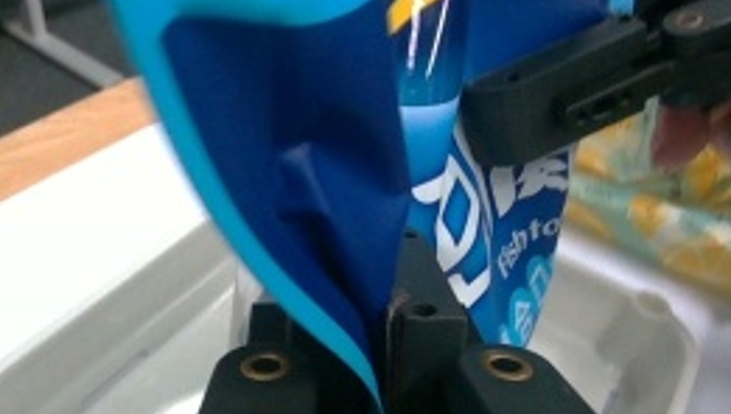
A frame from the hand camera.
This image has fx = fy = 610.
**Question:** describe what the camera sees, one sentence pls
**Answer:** Black gripper parts are around a shiny blue package with white lettering, above a pale plastic bin, with a yellow patterned item and a bit of someone's hand at the right.

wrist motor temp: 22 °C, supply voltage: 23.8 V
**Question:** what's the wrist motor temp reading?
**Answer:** 22 °C

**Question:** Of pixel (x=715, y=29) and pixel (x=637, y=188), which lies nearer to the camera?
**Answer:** pixel (x=715, y=29)

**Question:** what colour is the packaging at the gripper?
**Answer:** Mostly blue

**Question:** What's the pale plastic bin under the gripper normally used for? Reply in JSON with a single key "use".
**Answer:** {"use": "holding or sorting items"}

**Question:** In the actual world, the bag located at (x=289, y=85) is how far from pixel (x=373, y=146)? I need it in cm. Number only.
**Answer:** 1.3

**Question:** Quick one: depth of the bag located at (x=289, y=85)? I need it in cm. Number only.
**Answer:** 6.1

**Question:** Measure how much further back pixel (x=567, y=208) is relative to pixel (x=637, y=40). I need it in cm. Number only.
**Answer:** 23.1

